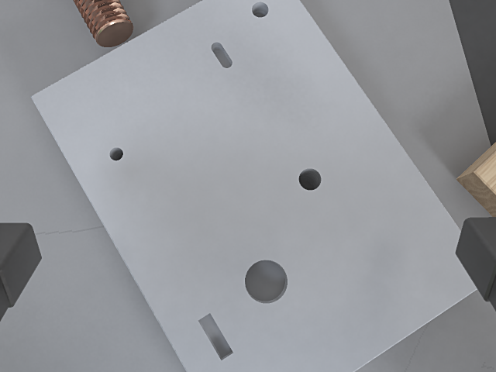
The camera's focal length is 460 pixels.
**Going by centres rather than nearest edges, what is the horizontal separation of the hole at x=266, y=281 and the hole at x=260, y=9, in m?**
0.099

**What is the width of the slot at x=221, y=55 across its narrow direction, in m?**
0.004

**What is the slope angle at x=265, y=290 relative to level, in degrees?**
0

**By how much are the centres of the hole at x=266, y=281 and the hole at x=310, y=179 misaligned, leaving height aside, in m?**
0.038

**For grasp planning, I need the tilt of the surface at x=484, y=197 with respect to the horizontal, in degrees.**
90

